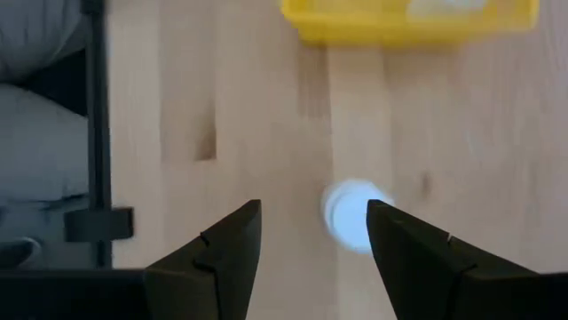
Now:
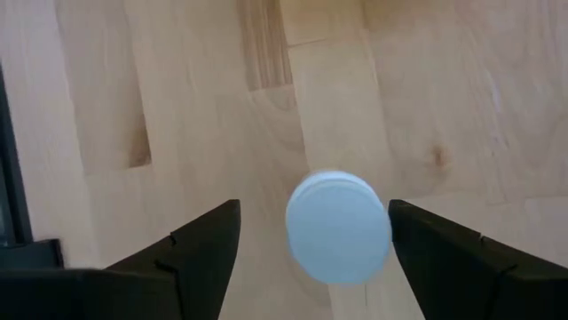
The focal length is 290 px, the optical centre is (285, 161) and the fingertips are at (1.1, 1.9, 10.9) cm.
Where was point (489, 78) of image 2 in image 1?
[469, 130]
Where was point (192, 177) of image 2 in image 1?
[246, 175]
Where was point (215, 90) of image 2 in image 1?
[272, 115]
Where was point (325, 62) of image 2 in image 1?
[355, 106]
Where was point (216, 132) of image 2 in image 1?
[269, 145]
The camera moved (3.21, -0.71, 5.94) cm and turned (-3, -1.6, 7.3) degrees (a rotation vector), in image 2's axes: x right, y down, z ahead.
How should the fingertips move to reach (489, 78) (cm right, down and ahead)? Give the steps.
In image 1: (469, 130)
Lens distortion: small
Corrected for the turn = (469, 130) rotated by (3, 1.6, -7.3) degrees = (476, 89)
Disparity in x = 476 - 489 = -13 px
Pixels from centre = 476 - 285 = 191 px
Depth = (focal length * move right - pixels from centre * move ahead) / disparity = (290 * 3.21 - 191 * 5.94) / (-13) = (930.9 - 1134.54) / (-13) = -203.64 / (-13) = 15.7 cm
Right of the camera = (x - centre x) * depth / focal length = (489 - 285) * 15.7 / 290 = 11.0 cm
Down from the camera = (y - centre y) * depth / focal length = (78 - 161) * 15.7 / 290 = -4.5 cm
Offset = (right, down, depth) - fingertips = (11.0, -4.5, 15.7) - (1.1, 1.9, 10.9) = (9.9, -6.4, 4.8) cm
Between the fingers? no
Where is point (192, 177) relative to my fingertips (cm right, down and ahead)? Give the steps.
In image 1: (246, 175)
Lens distortion: small
Corrected for the turn = (246, 175) rotated by (3, 1.6, -7.3) degrees = (255, 164)
Disparity in x = 255 - 192 = 63 px
Pixels from centre = 255 - 285 = -30 px
Depth = (focal length * move right - pixels from centre * move ahead) / disparity = (290 * 3.21 - (-30) * 5.94) / 63 = (930.9 - (-178.2)) / 63 = 1109.1 / 63 = 17.6 cm
Right of the camera = (x - centre x) * depth / focal length = (192 - 285) * 17.6 / 290 = -5.6 cm
Down from the camera = (y - centre y) * depth / focal length = (177 - 161) * 17.6 / 290 = 1.0 cm
Offset = (right, down, depth) - fingertips = (-5.6, 1.0, 17.6) - (1.1, 1.9, 10.9) = (-6.7, -0.9, 6.7) cm
Between the fingers? no
